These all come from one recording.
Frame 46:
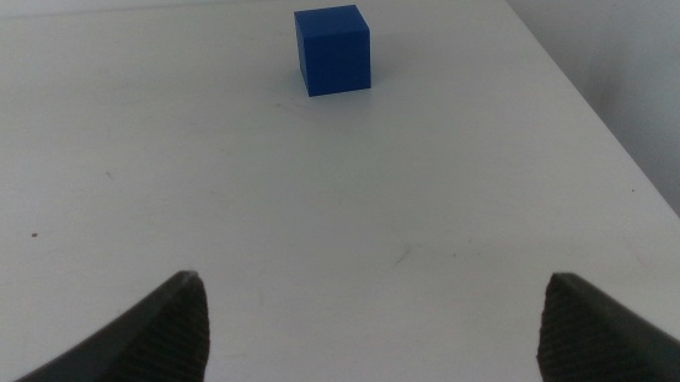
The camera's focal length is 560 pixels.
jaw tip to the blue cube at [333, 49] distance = 32.8 cm.
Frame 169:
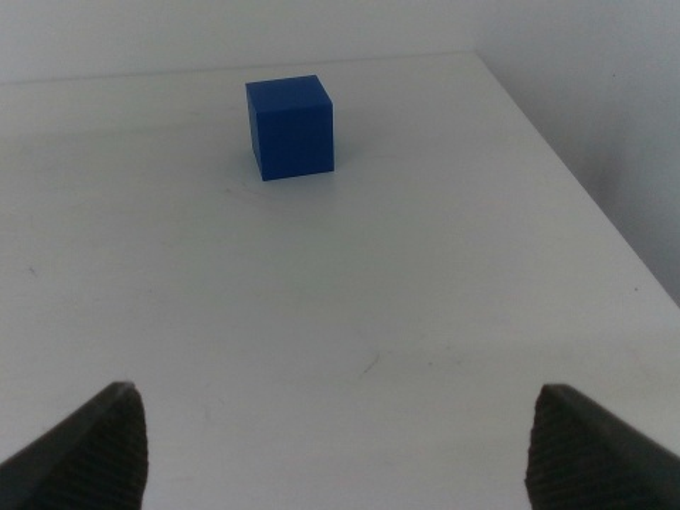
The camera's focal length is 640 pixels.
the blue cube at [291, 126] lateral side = Left.
